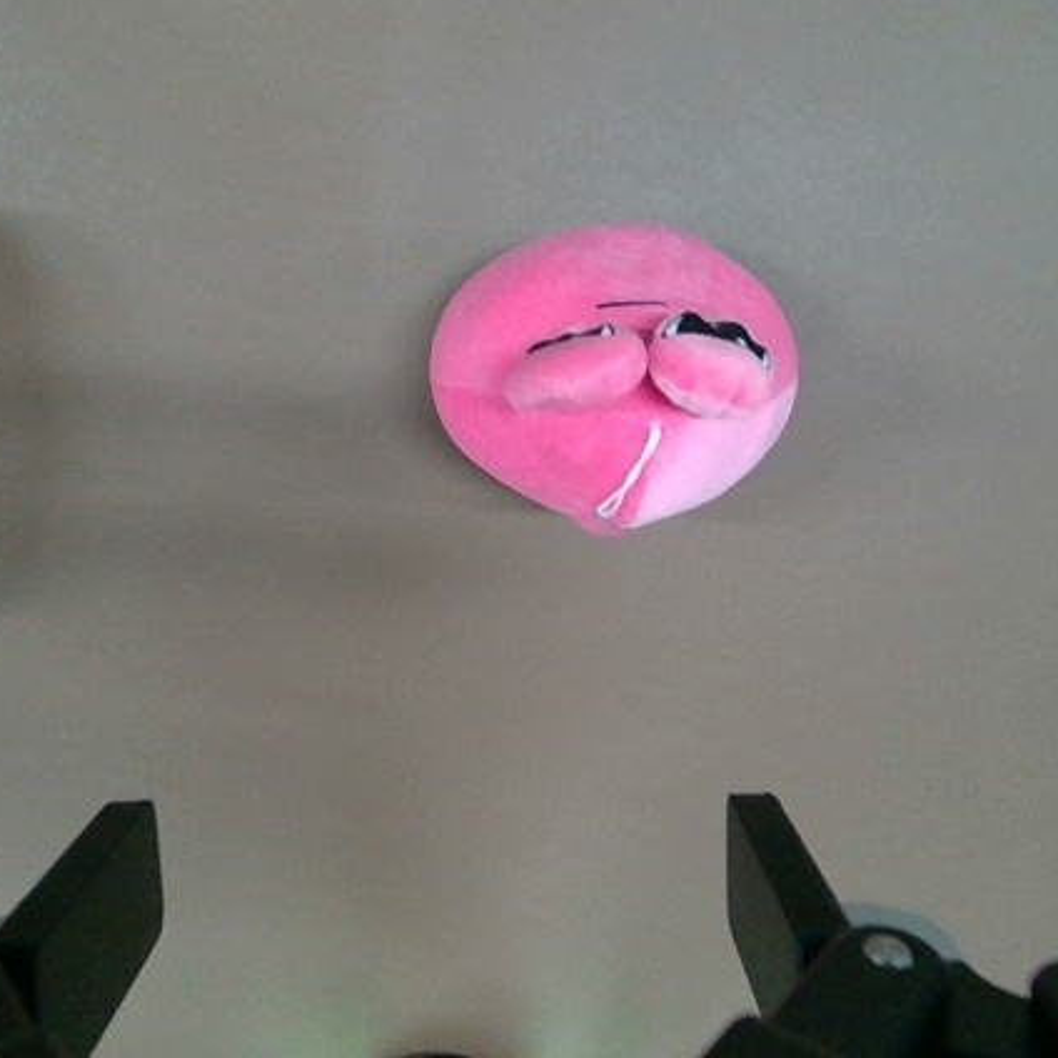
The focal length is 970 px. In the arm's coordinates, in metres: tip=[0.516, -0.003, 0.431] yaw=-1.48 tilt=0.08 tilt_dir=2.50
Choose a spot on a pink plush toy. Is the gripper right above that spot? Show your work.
Pink plush toy: at (610, 365)
Where the gripper would land: (515, 468)
Error right in the image: about 0.043 m
Error up in the image: about 0.056 m
Image right, in the arm's axes = (cos(yaw), sin(yaw)) = (cos(-1.48), sin(-1.48)) = (0.091, -0.996)
Image up, in the arm's axes = (-sin(yaw), cos(yaw)) = (0.996, 0.091)
Move = error right * image right + error up * image up = 0.043 * (0.091, -0.996) + 0.056 * (0.996, 0.091) = (0.060, -0.038) m
New position = tip + move = (0.516, -0.003) + (0.060, -0.038) = (0.576, -0.041) m
Distance to move = sqrt(0.060^2 + (-0.038)^2) = 0.071 m
Lined up (within 0.02 m)? 0.071 >= 0.02, so no
